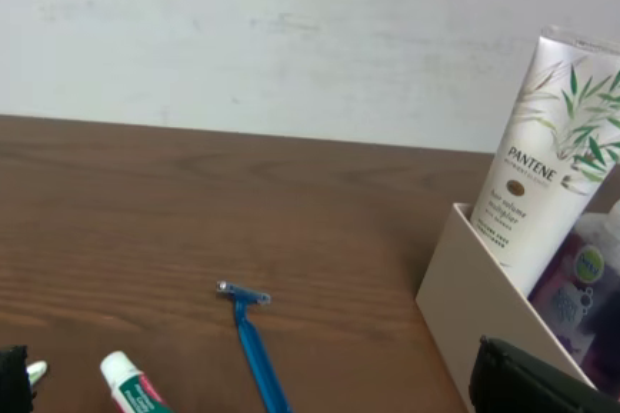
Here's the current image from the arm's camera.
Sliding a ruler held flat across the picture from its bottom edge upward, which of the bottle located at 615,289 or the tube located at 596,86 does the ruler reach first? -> the bottle
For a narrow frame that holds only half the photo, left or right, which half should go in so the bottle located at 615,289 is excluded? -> left
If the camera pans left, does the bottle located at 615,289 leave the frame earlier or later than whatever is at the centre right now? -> earlier
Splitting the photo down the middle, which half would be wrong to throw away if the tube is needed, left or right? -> right
